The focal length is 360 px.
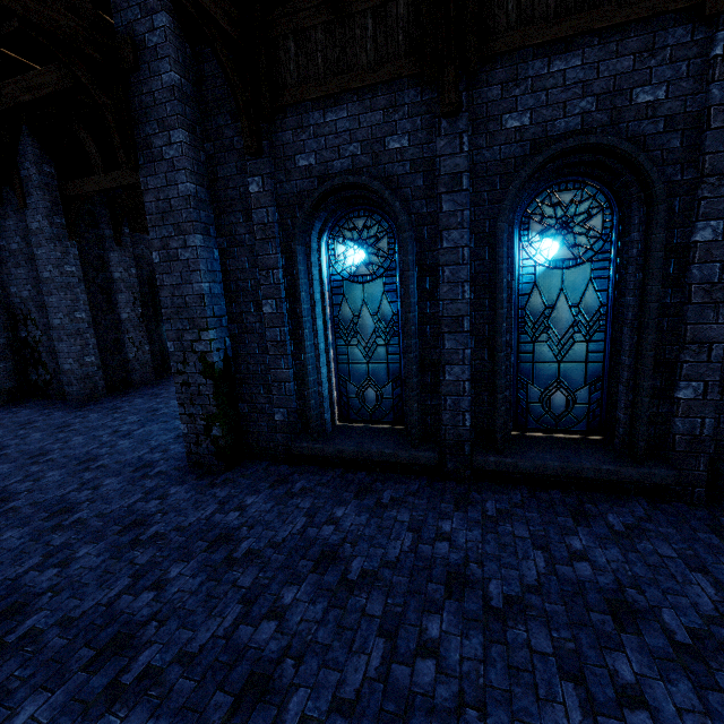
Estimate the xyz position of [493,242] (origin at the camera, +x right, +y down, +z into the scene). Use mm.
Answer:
(1830, -1657, 5027)

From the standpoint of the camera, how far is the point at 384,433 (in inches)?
245

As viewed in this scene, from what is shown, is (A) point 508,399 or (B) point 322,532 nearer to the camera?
(B) point 322,532

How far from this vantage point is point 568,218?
16.5 feet

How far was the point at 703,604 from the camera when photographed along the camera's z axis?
341 cm

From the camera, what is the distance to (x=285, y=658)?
3148 millimetres

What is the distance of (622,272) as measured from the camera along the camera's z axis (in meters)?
4.89

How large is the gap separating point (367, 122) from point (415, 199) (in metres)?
1.31

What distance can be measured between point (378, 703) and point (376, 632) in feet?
1.90

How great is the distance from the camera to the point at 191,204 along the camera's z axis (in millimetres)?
5766

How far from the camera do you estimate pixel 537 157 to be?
4.45 metres

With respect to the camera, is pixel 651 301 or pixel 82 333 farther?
pixel 82 333

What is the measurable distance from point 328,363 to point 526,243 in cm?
367

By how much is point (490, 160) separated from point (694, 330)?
3356 mm

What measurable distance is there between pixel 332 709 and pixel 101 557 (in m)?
3.59

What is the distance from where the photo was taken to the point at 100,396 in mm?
12633

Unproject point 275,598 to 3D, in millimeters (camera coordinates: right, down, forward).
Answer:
(-904, 2476, 3781)

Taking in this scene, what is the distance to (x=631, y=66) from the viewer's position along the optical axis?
422cm

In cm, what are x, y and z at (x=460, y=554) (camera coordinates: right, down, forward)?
(116, 225, 423)

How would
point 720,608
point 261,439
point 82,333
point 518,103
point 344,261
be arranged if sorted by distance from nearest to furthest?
point 720,608 → point 518,103 → point 344,261 → point 261,439 → point 82,333

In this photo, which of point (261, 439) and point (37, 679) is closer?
point (37, 679)

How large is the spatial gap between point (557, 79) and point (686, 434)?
481 centimetres

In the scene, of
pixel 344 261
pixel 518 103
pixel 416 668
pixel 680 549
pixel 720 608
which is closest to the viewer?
pixel 416 668
